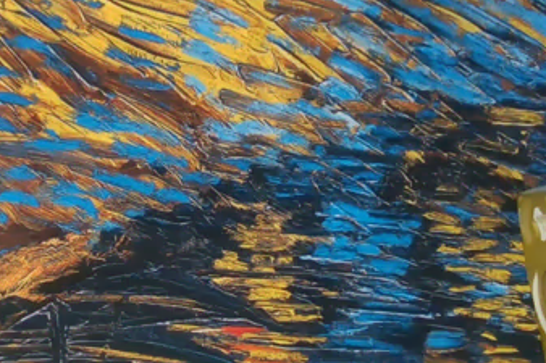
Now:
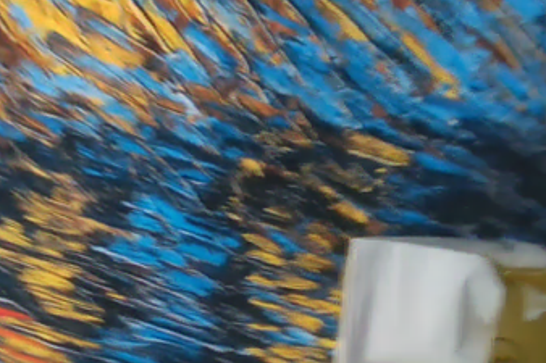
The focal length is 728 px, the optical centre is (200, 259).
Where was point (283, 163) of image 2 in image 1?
[438, 147]
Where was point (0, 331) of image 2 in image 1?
[243, 346]
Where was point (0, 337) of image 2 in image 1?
[244, 352]
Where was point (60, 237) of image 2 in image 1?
[272, 256]
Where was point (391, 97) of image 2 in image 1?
[515, 71]
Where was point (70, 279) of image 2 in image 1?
[287, 289]
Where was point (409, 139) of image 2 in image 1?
[538, 102]
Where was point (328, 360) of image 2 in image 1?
[525, 303]
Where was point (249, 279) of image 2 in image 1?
[439, 251]
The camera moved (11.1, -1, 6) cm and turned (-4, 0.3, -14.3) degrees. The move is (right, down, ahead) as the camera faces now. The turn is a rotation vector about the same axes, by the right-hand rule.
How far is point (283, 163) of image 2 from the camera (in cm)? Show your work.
Match in image 1: (438, 147)
Lens distortion: small
Corrected for the turn = (438, 147) rotated by (4, -0.3, 14.3) degrees = (463, 158)
Disparity in x = 463 - 283 = 180 px
Pixels from centre = 463 - 200 = 263 px
Depth = (focal length * move right - pixels from centre * move ahead) / disparity = (728 * 11.1 - 263 * 6) / 180 = (8080.8 - 1578) / 180 = 6502.8 / 180 = 36.1 cm
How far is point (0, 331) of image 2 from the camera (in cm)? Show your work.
Match in image 1: (243, 346)
Lens distortion: small
Corrected for the turn = (243, 346) rotated by (4, -0.3, 14.3) degrees = (223, 303)
Disparity in x = 223 - 0 = 223 px
Pixels from centre = 223 - 200 = 23 px
Depth = (focal length * move right - pixels from centre * move ahead) / disparity = (728 * 11.1 - 23 * 6) / 223 = (8080.8 - 138) / 223 = 7942.8 / 223 = 35.6 cm
